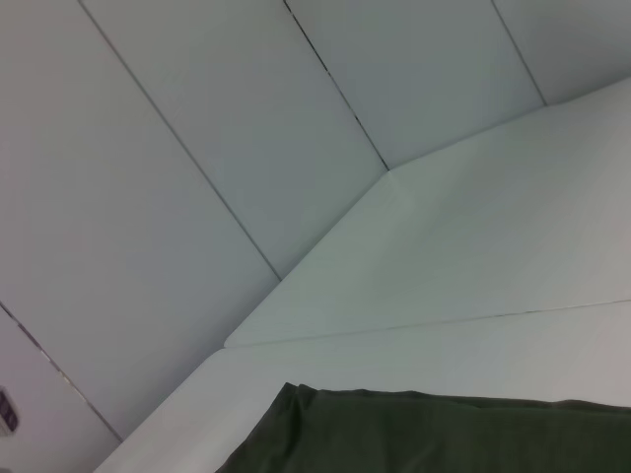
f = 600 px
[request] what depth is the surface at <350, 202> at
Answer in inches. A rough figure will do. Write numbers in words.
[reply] Fifty-two inches.
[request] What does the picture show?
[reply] A dark green piece of fabric lies at the bottom of the view on a plain pale surface, with light grey panels divided by thin dark seams beyond it.
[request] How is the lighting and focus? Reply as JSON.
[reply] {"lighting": "dim and fairly even", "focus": "slightly soft"}
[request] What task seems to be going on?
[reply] It may be handling or folding a cloth, but the photo doesn't make the task certain.
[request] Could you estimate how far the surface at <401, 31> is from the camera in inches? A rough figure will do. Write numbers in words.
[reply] Forty-six inches.
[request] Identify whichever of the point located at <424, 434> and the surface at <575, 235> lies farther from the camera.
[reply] The surface at <575, 235>.
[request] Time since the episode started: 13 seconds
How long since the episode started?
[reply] 13 seconds
